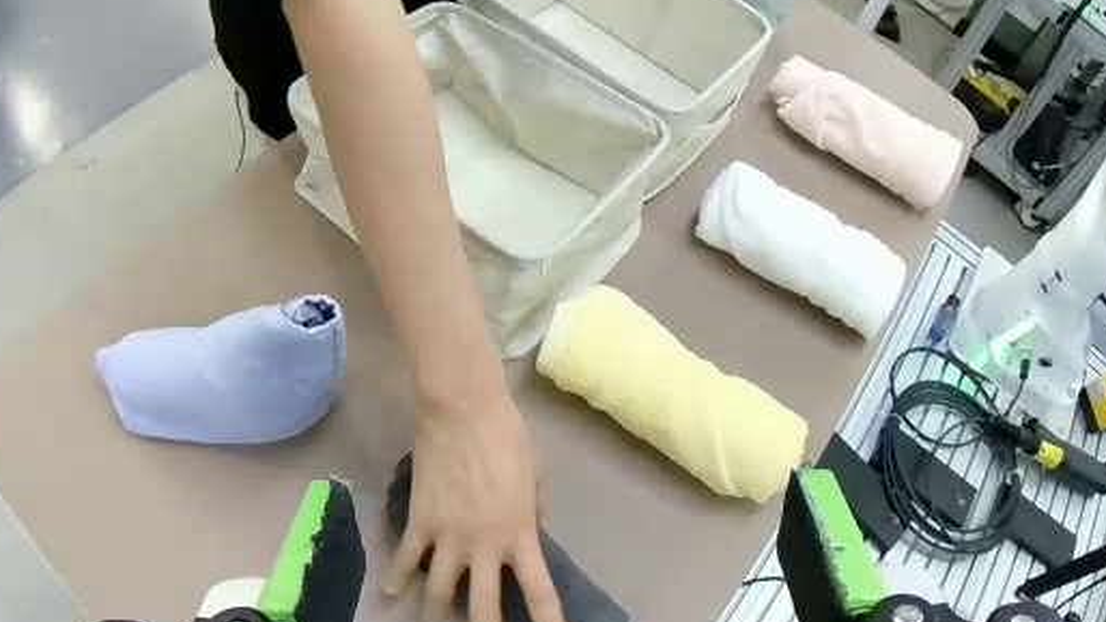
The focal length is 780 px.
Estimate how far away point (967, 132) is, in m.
1.00
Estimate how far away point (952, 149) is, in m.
0.85
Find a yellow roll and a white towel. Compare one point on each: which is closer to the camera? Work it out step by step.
Yellow roll: pixel (607, 351), depth ≈ 60.7 cm
White towel: pixel (784, 237), depth ≈ 71.3 cm
Depths: 60.7 < 71.3
Closer: yellow roll
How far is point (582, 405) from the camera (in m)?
0.65
